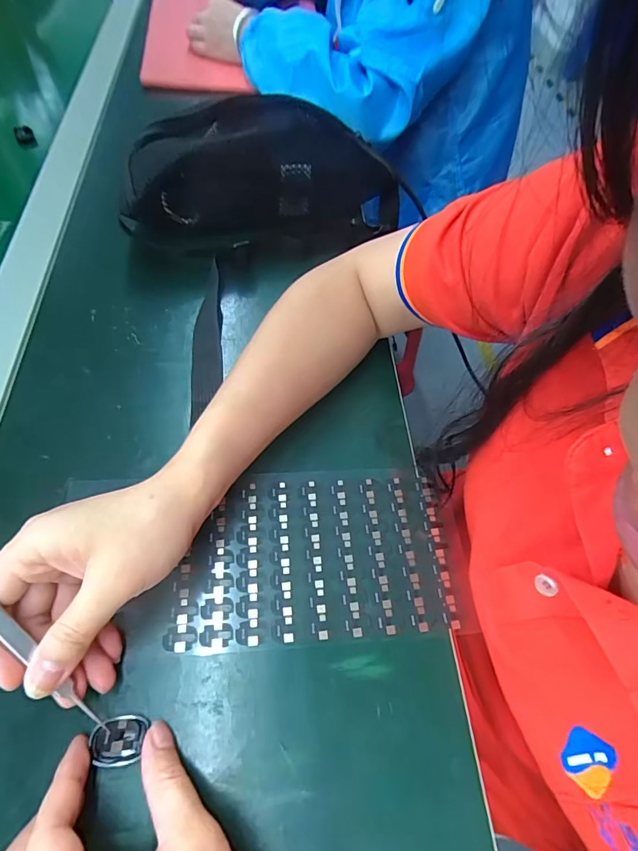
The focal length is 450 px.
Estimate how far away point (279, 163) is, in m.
0.40
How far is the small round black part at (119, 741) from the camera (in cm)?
23.0
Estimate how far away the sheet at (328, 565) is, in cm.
29.5
